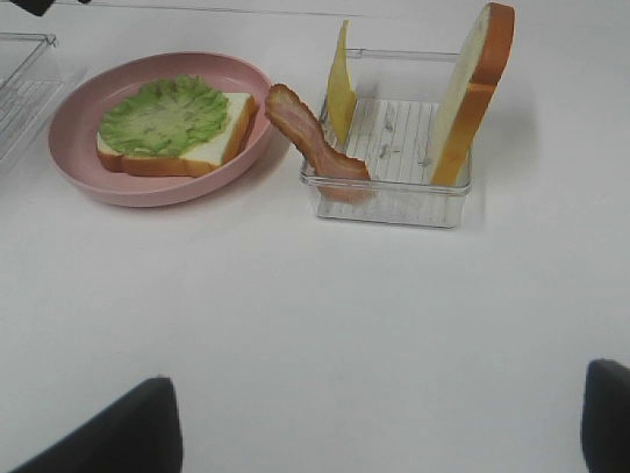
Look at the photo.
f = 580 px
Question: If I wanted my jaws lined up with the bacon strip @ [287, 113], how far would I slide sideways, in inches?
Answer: Left 2.2 in

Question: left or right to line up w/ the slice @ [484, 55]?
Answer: Right

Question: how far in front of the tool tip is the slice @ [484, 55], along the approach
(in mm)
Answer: 324 mm

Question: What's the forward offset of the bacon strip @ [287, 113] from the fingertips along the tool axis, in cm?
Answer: 34.8 cm

